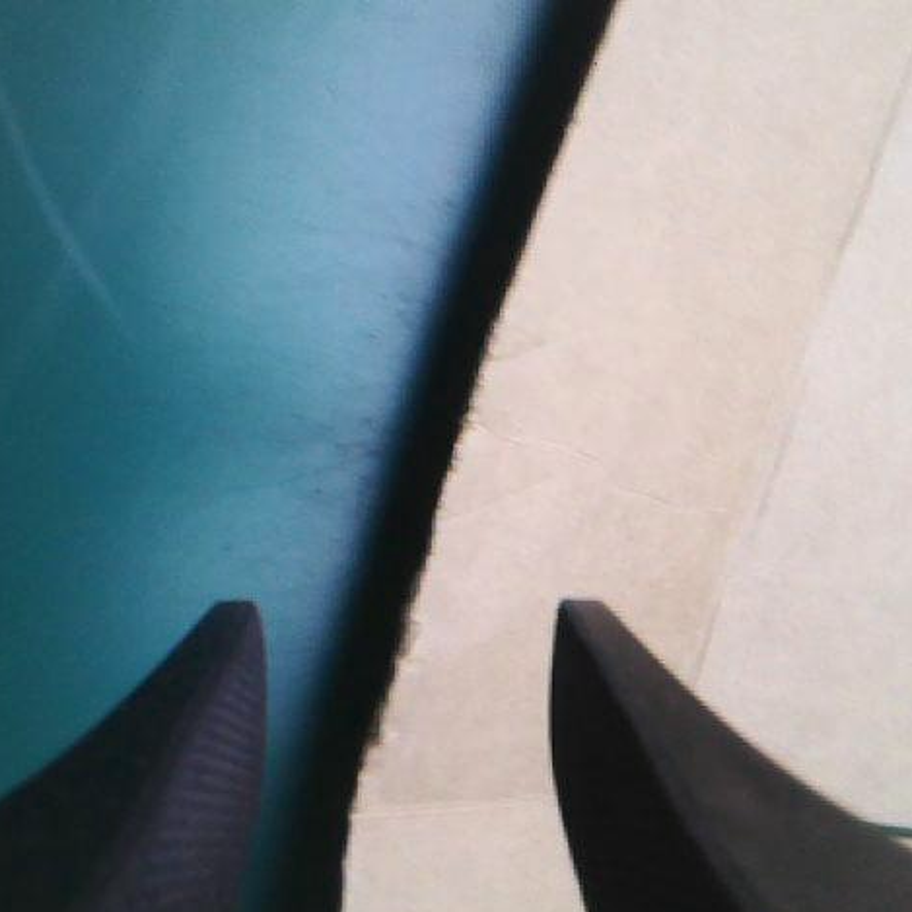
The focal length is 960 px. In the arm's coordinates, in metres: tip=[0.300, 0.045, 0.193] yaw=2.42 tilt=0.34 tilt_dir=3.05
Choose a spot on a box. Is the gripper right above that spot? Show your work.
Box: at (726, 389)
Going straight down, the gripper lands at: (278, 479)
Error right in the picture ≈ 0.121 m
Error up in the picture ≈ 0.014 m
Picture right, in the arm's axes = (cos(yaw), sin(yaw)) = (cos(2.42), sin(2.42)) = (-0.751, 0.661)
Picture up, in the arm's axes = (-sin(yaw), cos(yaw)) = (-0.661, -0.751)
Move = error right * picture right + error up * picture up = 0.121 * (-0.751, 0.661) + 0.014 * (-0.661, -0.751) = (-0.100, 0.069) m
Goal = tip + move = (0.300, 0.045) + (-0.100, 0.069) = (0.200, 0.114) m
Distance to move = sqrt((-0.100)^2 + 0.069^2) = 0.121 m
Lined up (within 0.02 m)? 0.121 >= 0.02, so no
